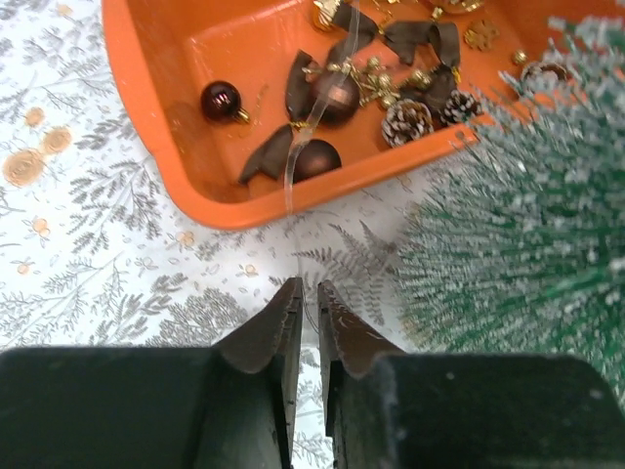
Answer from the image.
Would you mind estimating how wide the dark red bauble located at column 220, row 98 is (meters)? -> around 0.036 meters
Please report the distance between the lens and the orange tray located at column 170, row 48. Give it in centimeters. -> around 34.1 centimeters
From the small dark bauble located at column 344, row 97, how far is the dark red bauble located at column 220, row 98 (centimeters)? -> around 11.1 centimeters
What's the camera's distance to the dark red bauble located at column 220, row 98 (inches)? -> around 13.4 inches
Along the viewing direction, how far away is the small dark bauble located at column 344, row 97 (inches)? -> around 12.9 inches
